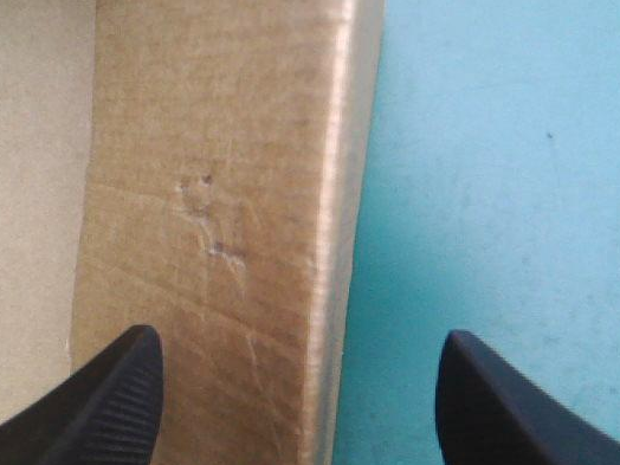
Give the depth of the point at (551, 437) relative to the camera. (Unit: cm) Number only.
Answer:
8.3
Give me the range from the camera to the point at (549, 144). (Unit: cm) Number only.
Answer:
20.3
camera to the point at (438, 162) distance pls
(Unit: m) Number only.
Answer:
0.207
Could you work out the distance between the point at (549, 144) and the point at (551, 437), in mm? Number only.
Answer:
142
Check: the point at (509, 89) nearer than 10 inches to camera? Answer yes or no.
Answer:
yes
